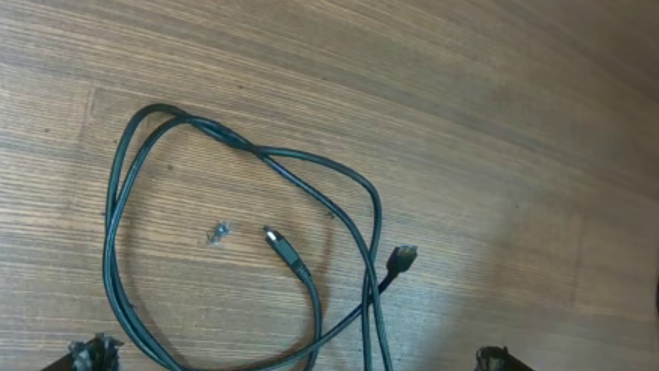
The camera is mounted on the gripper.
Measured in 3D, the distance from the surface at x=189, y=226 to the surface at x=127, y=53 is 12.5 centimetres.
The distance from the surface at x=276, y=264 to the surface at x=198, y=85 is 14.2 centimetres.
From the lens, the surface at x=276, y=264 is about 36.3 centimetres away.
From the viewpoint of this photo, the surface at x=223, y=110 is 35.3 centimetres away.
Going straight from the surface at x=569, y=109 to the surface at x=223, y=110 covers 37.3 centimetres.
